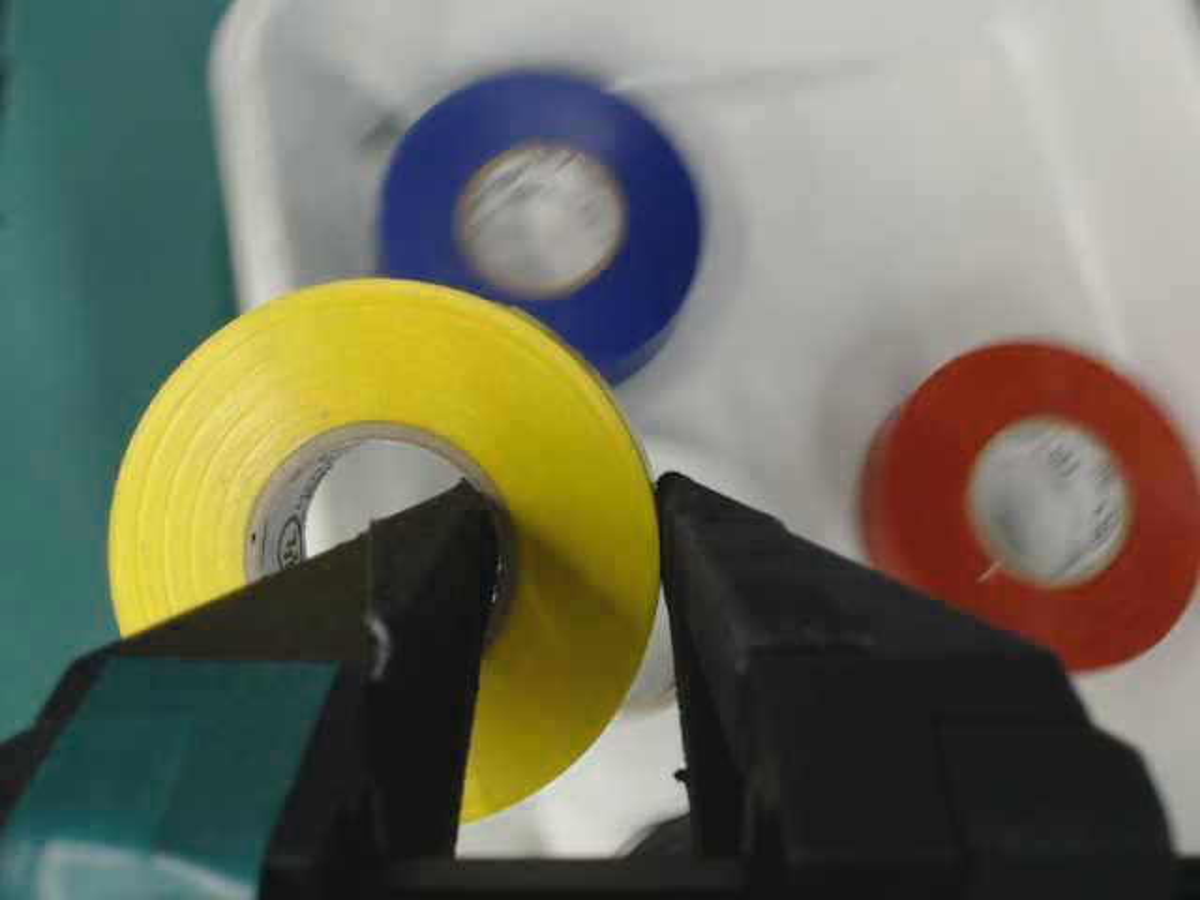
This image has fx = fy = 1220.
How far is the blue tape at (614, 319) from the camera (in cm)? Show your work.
Physical size ≈ 7.2 cm
Opposite edges: (405, 137), (693, 275)
Size in the image = sqrt((693 - 405)^2 + (275 - 137)^2) = 319 px
Depth = focal length * physical size / size in the image = 1220 * 7.2 / 319 = 27.5 cm
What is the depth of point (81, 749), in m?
0.078
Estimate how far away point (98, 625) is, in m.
0.263
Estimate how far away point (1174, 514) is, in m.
0.266
